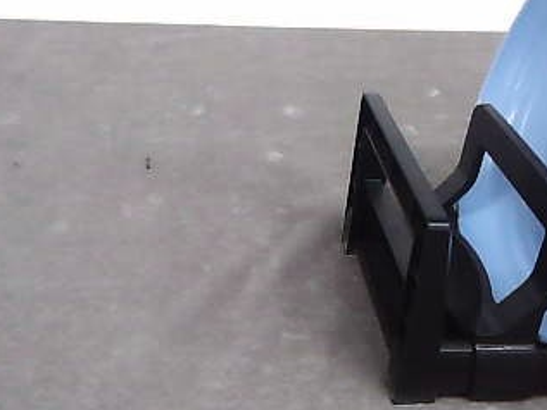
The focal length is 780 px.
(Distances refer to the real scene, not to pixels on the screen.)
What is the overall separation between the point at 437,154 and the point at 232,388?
26.0 cm

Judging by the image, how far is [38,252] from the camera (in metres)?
0.379

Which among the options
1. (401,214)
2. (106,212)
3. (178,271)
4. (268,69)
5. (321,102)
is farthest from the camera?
(268,69)

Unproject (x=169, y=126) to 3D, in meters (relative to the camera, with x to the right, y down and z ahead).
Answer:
(-0.068, -0.052, 0.520)

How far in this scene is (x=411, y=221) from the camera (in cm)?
28.0

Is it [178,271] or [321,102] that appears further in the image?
[321,102]

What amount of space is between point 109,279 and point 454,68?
393 millimetres

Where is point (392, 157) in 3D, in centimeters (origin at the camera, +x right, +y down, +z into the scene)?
(4.8, -1.9, 31.9)

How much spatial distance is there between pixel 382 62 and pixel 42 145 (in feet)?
0.979

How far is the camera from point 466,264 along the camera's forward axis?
0.342 meters

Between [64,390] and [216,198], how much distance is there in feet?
0.551

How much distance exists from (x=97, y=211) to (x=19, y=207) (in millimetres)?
42

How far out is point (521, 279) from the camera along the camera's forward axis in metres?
0.323

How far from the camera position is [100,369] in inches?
12.01

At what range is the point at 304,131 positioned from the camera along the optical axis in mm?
525

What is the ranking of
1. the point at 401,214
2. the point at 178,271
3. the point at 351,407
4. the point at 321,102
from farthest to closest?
the point at 321,102, the point at 178,271, the point at 401,214, the point at 351,407

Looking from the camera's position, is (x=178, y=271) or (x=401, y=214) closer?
(x=401, y=214)

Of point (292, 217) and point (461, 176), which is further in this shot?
point (292, 217)

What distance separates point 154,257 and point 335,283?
8.9 centimetres

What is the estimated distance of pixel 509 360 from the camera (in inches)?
11.62

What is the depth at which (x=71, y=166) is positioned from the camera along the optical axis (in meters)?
0.463

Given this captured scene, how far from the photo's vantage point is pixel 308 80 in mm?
611

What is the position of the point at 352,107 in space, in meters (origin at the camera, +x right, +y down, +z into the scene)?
(0.056, -0.069, 0.567)
